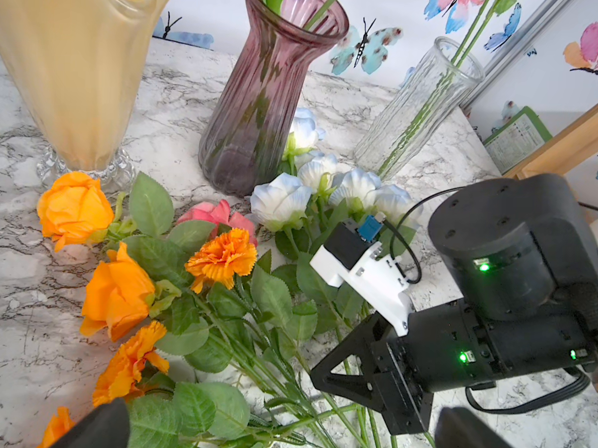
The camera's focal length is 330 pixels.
Operator: If someone named the wrong side of the orange rose at (76, 212) for the purple vase from the camera's view, which side would the error say: right or left?
1. right 2. left
Robot: 2.
Operator: Would a gripper entering from the right border of the photo reach the orange rose at (76, 212) sooner than one entering from the left border?
1. yes 2. no
Robot: 2.
